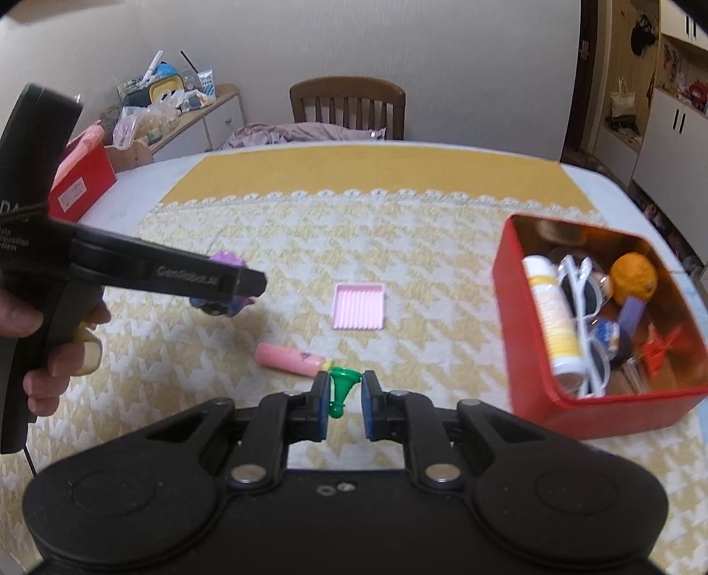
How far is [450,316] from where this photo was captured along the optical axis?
10.65 inches

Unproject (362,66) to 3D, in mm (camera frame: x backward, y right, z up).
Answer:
(-938, 54, 825)

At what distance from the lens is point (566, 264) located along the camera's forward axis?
0.760ft

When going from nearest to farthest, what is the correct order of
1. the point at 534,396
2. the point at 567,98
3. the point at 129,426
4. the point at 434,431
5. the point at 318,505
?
the point at 318,505, the point at 434,431, the point at 534,396, the point at 129,426, the point at 567,98

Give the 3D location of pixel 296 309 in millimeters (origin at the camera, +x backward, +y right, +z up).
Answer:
(-288, -44, -7)

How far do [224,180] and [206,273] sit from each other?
410 millimetres

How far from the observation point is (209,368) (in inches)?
9.91

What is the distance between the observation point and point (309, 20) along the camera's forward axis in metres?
0.814

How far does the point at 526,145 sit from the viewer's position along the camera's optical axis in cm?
106.5

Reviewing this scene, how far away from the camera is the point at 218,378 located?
24.5cm

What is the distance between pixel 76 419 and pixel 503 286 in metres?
0.407

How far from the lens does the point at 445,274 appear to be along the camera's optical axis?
30.4 centimetres

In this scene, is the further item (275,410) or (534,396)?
(534,396)

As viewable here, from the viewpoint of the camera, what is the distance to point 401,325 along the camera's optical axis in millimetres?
268

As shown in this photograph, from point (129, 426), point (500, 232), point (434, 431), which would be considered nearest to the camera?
point (434, 431)

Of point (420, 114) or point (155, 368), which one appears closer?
point (155, 368)

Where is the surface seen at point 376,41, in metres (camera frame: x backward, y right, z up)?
(-0.861, 0.102, 0.888)

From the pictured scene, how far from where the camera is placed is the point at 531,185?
1.357 ft

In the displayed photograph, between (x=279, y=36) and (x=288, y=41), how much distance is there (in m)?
0.041

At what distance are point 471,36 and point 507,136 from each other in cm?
42.2

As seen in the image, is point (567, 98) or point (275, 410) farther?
point (567, 98)

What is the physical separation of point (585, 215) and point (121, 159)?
92.9cm

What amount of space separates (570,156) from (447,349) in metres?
2.896
